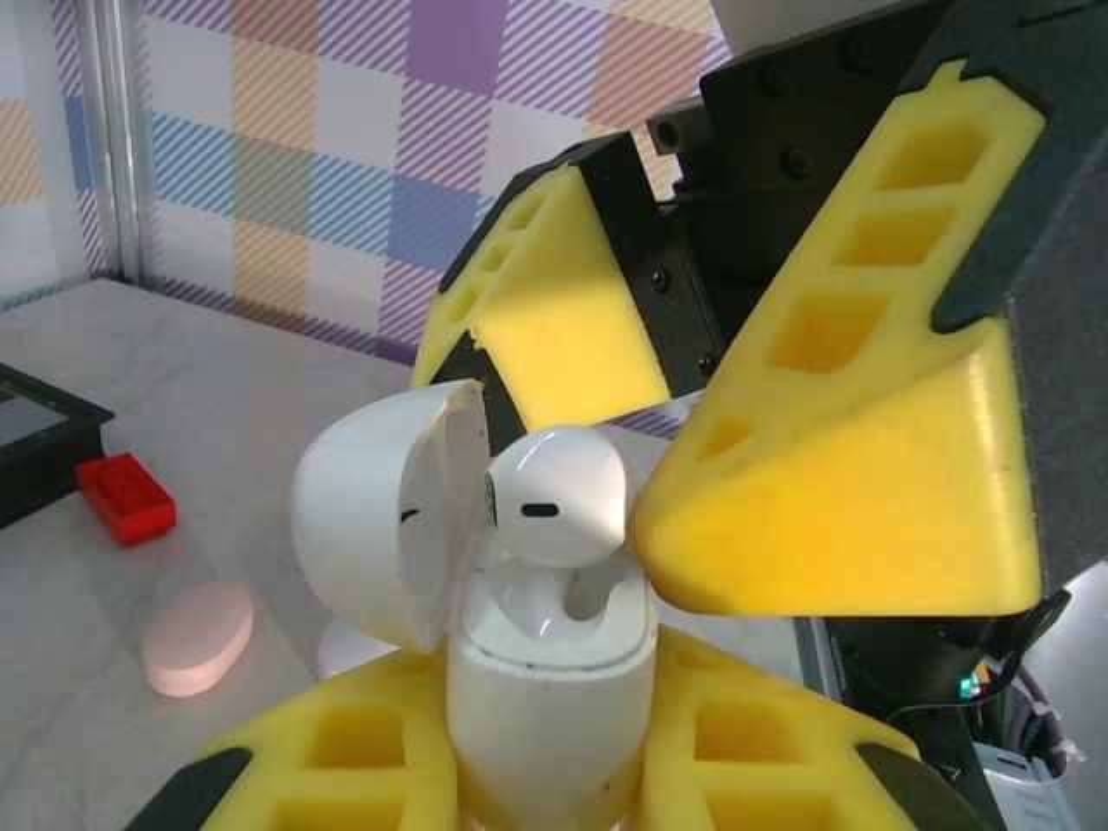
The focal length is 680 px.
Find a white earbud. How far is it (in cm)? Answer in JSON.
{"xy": [554, 494], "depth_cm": 6.8}
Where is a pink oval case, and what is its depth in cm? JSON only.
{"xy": [196, 636], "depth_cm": 32.9}
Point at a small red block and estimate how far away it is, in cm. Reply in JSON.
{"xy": [125, 494], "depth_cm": 40.6}
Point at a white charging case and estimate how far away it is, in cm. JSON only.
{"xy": [551, 693], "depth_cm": 5.6}
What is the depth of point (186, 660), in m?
0.317
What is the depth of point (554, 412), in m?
0.140
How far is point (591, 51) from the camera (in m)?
0.592
